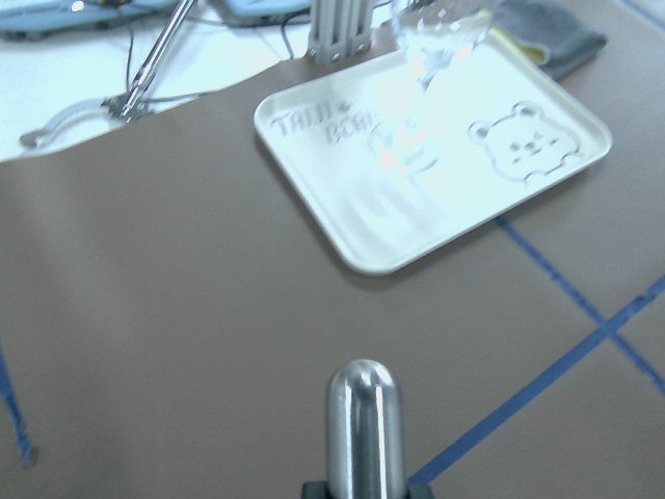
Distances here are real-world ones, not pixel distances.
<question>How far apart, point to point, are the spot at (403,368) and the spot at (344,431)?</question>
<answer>0.220 metres</answer>
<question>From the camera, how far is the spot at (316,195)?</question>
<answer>0.421 metres</answer>
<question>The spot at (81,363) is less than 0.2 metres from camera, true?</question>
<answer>no</answer>
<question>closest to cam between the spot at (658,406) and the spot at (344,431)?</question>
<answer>the spot at (344,431)</answer>
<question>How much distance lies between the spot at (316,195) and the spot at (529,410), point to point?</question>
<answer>0.235 metres</answer>
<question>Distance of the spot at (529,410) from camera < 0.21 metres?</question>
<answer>no</answer>
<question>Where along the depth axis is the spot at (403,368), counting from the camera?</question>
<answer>0.348 metres</answer>
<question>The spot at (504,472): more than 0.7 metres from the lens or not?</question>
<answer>no</answer>
